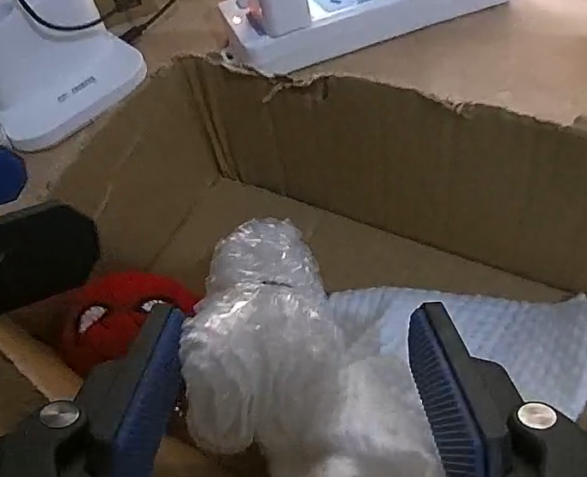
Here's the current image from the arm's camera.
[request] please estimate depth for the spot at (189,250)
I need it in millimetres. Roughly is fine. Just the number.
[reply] 219
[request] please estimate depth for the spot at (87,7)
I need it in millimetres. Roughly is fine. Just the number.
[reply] 303
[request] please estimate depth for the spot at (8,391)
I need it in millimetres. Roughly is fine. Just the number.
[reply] 195
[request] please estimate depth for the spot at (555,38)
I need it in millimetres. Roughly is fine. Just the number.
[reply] 278
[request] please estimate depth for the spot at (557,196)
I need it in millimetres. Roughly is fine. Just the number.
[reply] 148
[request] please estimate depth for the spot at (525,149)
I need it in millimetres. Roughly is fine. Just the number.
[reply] 144
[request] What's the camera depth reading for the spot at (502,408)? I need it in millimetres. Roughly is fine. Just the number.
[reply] 83
